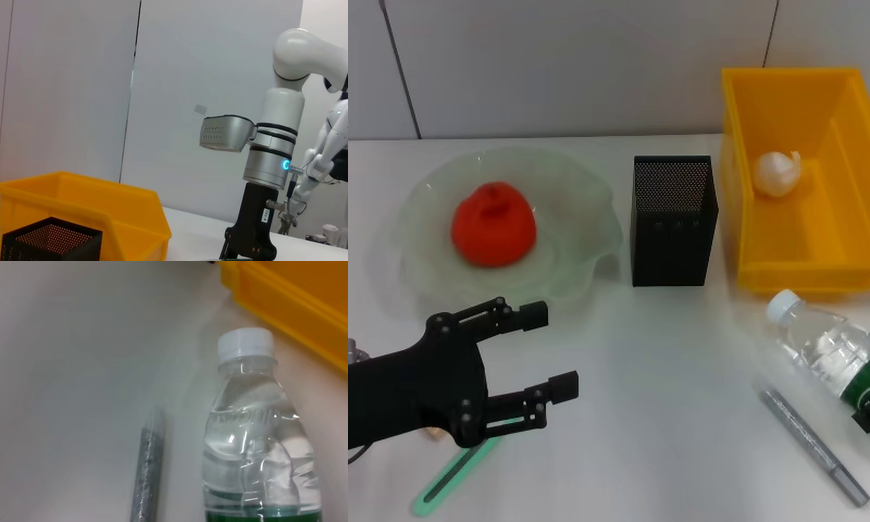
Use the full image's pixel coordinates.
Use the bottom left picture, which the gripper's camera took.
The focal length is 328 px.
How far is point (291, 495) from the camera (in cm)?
15.0
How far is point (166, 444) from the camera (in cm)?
21.5
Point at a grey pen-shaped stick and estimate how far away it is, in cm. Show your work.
Position in the image: (148, 467)
Edge pixels: (137, 463), (161, 466)
Size in the image = √((161 − 137)² + (466 − 463)²) = 24 px
True size ≈ 1.6 cm
Depth = focal length × true size ÷ size in the image = 328 × 1.6 ÷ 24 = 21.9 cm
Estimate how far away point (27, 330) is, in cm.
24.8
